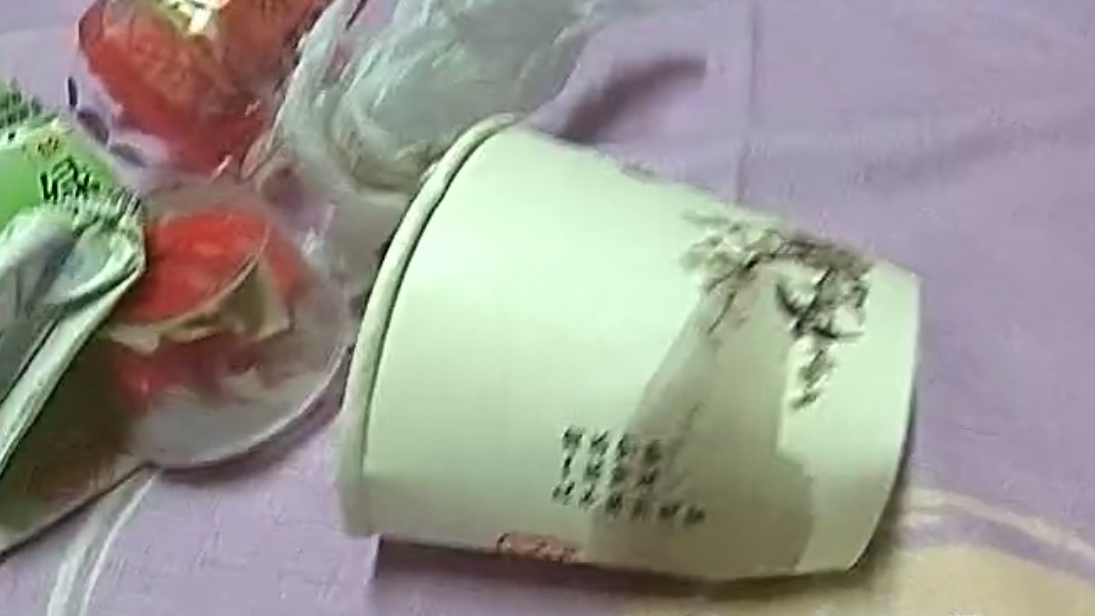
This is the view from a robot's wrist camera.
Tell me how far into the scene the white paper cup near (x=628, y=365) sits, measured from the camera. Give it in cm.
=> Around 15.5 centimeters.
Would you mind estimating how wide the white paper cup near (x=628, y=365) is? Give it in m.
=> Best guess: 0.086 meters.
